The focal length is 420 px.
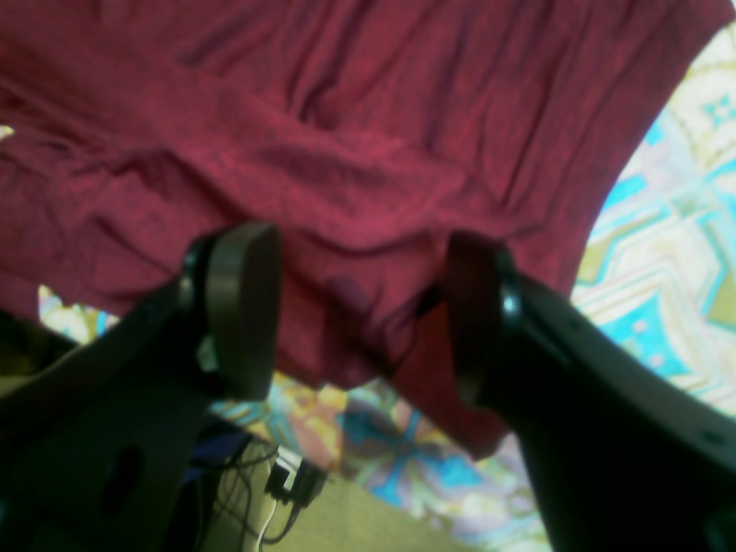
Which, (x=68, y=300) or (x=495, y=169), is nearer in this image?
(x=495, y=169)

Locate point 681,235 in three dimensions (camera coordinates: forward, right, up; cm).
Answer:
(14.9, 10.9, 1.4)

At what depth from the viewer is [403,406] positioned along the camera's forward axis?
171 millimetres

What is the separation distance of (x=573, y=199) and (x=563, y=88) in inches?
1.67

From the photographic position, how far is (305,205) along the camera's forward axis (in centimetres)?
17.9

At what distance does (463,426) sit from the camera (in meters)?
0.160

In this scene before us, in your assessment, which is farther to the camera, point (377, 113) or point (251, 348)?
point (377, 113)

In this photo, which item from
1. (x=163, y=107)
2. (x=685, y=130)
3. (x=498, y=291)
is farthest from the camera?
(x=163, y=107)

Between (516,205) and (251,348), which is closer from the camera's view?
(251,348)

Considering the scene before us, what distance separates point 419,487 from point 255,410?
7.7 cm

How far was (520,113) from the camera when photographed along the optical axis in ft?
0.539

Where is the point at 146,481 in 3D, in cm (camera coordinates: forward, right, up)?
(7.2, -3.9, -3.6)

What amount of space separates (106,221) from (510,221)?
19.0 centimetres

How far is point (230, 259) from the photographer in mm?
81

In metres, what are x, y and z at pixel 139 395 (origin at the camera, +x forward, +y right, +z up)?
(0.068, -0.038, -0.020)

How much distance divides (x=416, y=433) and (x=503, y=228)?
88mm

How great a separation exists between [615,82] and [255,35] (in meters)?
0.152

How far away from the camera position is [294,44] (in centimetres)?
18.7

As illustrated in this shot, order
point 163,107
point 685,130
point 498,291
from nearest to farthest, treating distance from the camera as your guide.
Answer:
point 498,291 < point 685,130 < point 163,107

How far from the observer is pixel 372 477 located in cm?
17.3

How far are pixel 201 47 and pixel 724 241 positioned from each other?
0.230m

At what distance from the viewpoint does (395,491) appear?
170 millimetres

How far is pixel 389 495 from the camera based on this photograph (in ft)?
0.561
